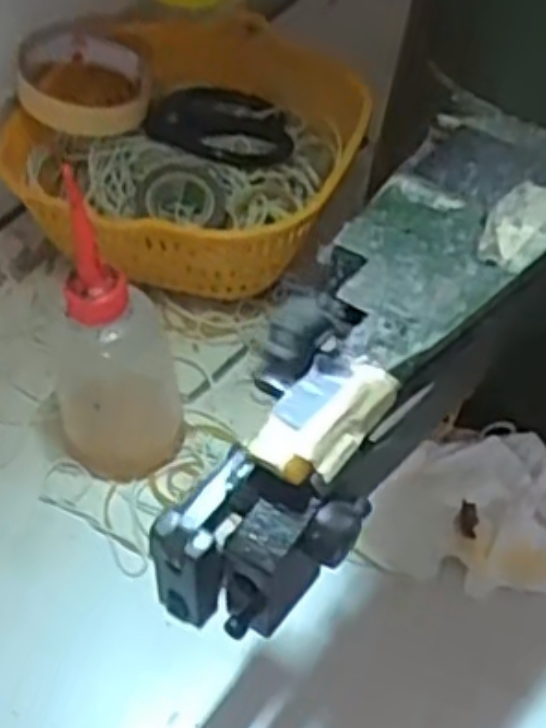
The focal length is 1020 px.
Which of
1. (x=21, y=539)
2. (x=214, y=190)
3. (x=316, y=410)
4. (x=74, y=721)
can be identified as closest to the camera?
(x=316, y=410)

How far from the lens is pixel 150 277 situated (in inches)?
24.09

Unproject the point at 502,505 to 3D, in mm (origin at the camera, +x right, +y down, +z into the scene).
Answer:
(119, 74, 532)

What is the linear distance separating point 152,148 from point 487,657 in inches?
14.21

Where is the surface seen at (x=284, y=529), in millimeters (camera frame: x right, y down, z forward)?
(4, 54, 331)

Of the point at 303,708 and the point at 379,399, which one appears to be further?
the point at 303,708

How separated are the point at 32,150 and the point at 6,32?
0.068m

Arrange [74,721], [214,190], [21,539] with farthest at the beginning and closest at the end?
1. [214,190]
2. [21,539]
3. [74,721]

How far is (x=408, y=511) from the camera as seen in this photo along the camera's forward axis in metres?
0.530

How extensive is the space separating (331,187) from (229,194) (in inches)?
3.20

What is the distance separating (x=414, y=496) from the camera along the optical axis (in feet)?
1.756

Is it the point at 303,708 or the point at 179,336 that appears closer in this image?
the point at 303,708

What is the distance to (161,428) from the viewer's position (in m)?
0.561

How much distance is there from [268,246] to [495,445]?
166mm

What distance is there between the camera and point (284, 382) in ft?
1.151

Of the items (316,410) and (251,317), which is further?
(251,317)

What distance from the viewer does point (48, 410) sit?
1.842 feet

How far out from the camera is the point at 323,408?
34.3 cm

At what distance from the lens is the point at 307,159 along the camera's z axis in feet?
2.223

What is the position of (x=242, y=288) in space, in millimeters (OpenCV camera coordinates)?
(-18, -44, 609)

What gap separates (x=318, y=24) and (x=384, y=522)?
0.517m

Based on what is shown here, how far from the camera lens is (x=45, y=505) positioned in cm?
53.0

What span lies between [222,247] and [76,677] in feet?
0.799
